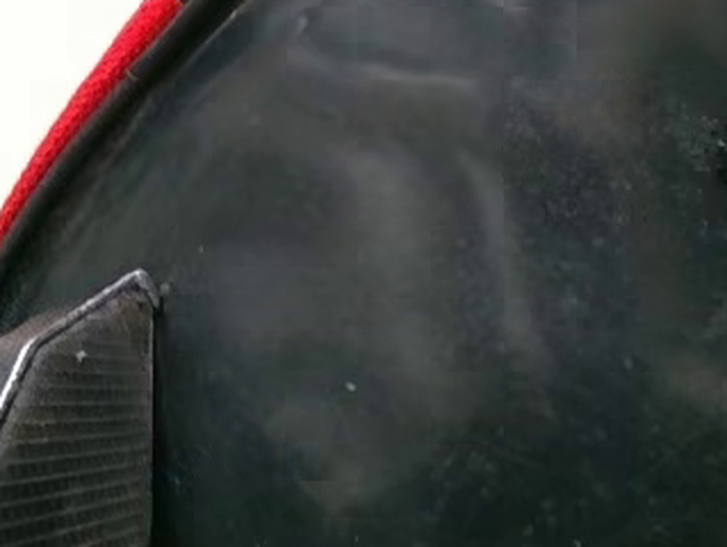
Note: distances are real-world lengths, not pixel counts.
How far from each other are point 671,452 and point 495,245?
2.8cm

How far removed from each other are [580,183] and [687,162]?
1.2 cm

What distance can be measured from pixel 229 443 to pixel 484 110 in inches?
1.87

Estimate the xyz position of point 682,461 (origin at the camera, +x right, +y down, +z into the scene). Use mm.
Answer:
(31, 18, 89)

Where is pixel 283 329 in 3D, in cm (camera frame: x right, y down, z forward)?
(-0.9, 0.6, 9.9)

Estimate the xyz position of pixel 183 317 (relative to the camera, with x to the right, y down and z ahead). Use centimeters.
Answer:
(-2.0, 0.5, 10.0)

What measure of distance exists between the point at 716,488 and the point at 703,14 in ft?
0.183

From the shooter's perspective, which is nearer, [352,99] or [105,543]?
[105,543]

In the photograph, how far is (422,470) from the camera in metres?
0.093

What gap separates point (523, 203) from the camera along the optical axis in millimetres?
101

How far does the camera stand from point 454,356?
9.6cm

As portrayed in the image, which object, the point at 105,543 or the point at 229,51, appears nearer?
the point at 105,543

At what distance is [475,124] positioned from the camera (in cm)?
10.5

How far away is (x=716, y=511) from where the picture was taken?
87 millimetres

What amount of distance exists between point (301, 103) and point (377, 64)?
1.0 cm

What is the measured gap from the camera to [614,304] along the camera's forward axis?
96 millimetres

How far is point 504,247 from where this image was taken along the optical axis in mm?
100

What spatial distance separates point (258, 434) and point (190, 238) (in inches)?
0.95

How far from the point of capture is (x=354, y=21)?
0.110 metres

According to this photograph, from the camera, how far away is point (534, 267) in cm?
9.9
